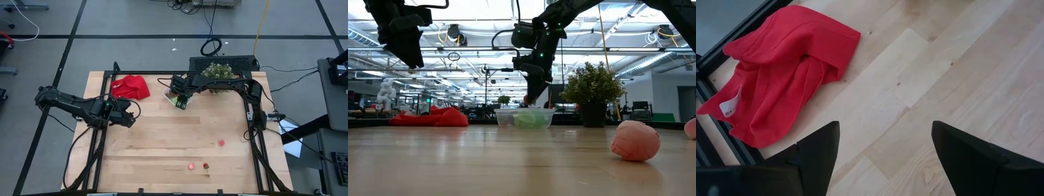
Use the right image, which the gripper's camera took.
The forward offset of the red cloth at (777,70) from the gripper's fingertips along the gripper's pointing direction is 0.166 meters.
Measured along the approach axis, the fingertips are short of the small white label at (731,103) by 0.145 meters.
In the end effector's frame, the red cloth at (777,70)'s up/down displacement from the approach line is 0.006 meters up.
